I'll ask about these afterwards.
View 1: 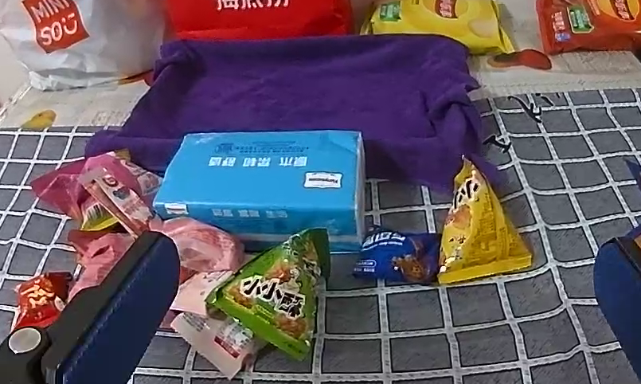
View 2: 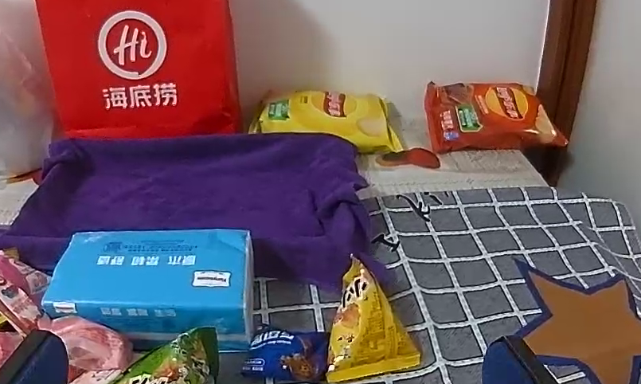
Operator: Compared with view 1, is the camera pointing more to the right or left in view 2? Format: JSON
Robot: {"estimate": "right"}
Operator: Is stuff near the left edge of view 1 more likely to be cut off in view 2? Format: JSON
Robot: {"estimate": "yes"}
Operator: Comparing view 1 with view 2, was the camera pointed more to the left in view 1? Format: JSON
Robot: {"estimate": "yes"}
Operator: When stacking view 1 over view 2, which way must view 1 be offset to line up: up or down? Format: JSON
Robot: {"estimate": "down"}
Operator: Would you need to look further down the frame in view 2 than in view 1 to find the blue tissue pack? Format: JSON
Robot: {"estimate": "yes"}
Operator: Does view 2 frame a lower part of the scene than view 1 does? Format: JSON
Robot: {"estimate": "no"}
